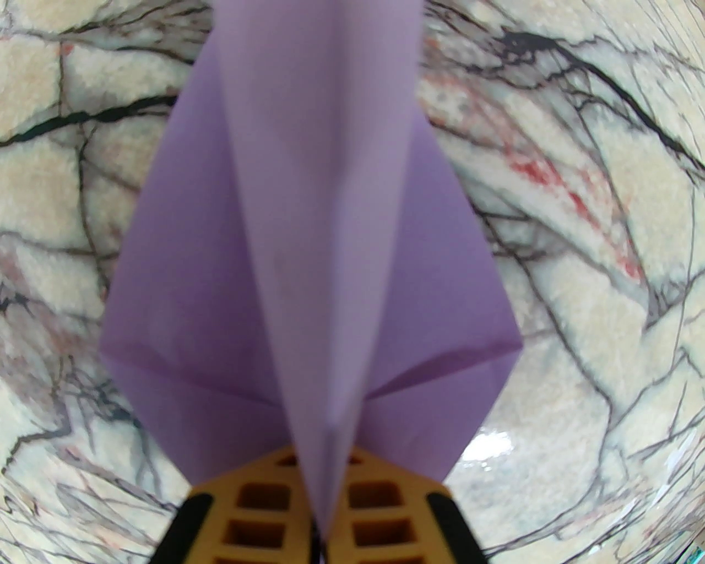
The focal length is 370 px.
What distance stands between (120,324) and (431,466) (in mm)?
88

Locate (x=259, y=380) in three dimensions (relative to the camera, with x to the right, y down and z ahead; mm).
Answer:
(-14, 25, 82)

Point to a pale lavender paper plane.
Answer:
[308, 248]

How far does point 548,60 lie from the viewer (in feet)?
0.254

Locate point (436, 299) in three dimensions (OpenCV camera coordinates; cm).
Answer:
(2.7, 0.7, 8.2)

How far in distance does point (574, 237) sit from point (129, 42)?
0.139 meters

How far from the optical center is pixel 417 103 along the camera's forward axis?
0.080m

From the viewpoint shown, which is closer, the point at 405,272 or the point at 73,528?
the point at 405,272

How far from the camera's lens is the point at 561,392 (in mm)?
90

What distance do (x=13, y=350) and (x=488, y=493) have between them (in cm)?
17.1

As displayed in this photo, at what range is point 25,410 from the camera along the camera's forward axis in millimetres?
94

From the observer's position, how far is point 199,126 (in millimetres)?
80

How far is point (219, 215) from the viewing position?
0.266 ft

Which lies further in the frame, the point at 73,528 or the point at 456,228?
the point at 73,528

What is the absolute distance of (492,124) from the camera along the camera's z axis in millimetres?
81

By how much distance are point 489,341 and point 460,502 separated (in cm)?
6.0

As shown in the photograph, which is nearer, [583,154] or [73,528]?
[583,154]

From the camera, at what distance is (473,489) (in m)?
0.095
